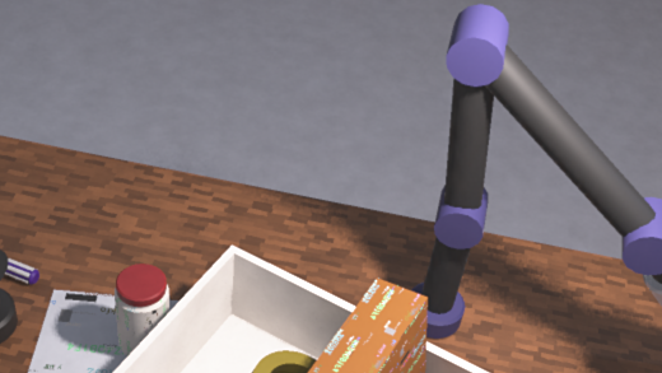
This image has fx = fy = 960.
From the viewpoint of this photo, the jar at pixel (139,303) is 110.9 cm away.
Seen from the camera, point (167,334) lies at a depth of 109.1 cm.
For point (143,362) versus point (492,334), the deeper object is point (492,334).
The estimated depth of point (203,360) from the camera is 119.2 cm.
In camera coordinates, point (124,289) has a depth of 111.4 cm.
